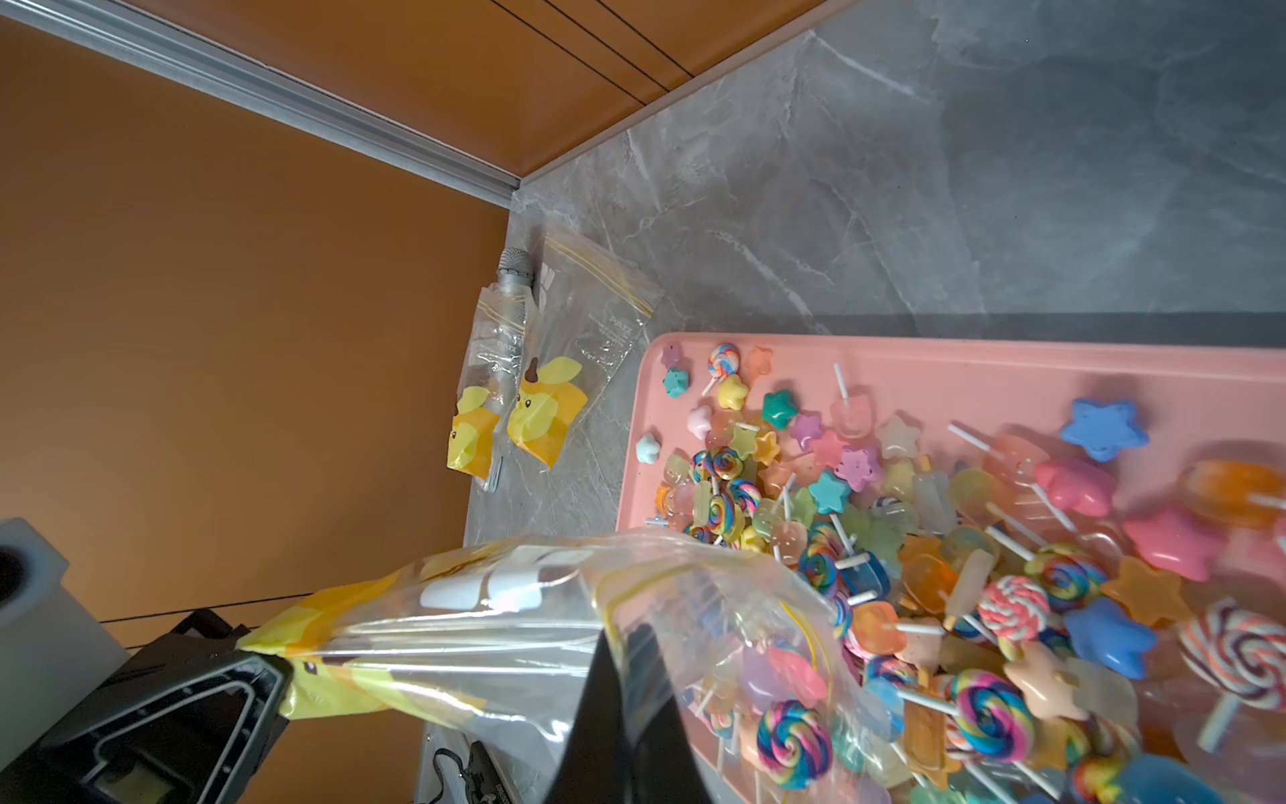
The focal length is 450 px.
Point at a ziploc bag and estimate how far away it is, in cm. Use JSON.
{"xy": [600, 297], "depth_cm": 42.9}
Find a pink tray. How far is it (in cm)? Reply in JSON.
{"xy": [1025, 394], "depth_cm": 20.0}
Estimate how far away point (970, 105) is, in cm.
23.4
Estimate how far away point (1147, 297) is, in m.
0.179
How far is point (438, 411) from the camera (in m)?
0.717
